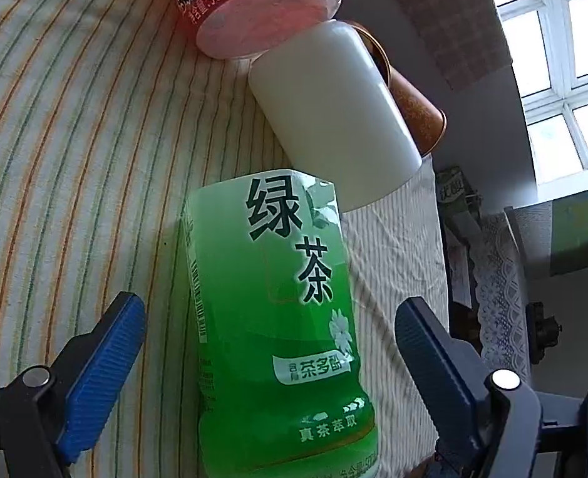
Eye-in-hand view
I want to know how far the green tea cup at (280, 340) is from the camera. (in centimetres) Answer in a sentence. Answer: Seen from the camera, the green tea cup at (280, 340) lies at a depth of 11.5 cm.
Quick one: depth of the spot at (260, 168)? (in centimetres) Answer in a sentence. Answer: The estimated depth of the spot at (260, 168) from the camera is 20.5 cm.
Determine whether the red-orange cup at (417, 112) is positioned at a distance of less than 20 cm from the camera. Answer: no
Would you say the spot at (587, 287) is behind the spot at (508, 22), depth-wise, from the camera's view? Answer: yes
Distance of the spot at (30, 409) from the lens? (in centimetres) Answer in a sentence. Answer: The camera sees the spot at (30, 409) at a depth of 5.9 cm.
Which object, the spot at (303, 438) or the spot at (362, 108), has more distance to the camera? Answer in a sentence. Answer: In this photo, of the spot at (303, 438) and the spot at (362, 108), the more distant one is the spot at (362, 108).
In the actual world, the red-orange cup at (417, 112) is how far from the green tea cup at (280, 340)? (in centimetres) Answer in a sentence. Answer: The red-orange cup at (417, 112) and the green tea cup at (280, 340) are 27.2 cm apart.
